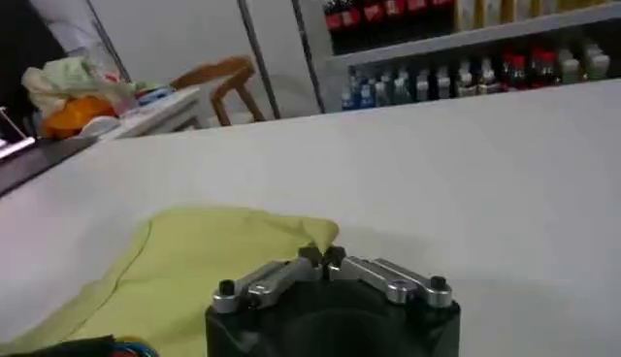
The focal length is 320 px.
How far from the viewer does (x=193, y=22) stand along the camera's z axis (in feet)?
6.580

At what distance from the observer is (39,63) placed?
1067mm

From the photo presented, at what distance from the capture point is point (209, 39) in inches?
79.97

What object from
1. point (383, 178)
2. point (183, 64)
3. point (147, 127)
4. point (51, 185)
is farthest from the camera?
point (183, 64)

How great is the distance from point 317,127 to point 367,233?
26.5 cm

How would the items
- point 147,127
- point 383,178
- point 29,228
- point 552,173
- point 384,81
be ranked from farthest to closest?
point 384,81
point 147,127
point 29,228
point 383,178
point 552,173

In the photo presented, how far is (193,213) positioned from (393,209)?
0.773 ft

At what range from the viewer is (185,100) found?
1040mm

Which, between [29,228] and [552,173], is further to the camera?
[29,228]

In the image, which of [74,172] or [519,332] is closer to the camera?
[519,332]

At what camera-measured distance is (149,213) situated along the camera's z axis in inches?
16.39

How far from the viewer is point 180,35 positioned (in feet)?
6.879

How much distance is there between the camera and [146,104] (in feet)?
3.673

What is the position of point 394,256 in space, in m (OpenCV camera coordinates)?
(0.062, 0.055, 0.247)

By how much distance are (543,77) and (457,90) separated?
0.833 ft

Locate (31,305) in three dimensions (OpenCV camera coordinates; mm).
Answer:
(-282, 120, 317)

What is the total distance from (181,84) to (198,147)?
60.08 inches

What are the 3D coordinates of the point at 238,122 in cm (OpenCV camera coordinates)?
(-38.9, -31.7, 164.6)

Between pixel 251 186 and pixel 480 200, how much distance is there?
257 millimetres

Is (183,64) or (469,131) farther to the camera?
(183,64)

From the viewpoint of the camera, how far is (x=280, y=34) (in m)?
1.839

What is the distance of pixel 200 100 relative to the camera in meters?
1.117

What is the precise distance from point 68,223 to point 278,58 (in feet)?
5.541
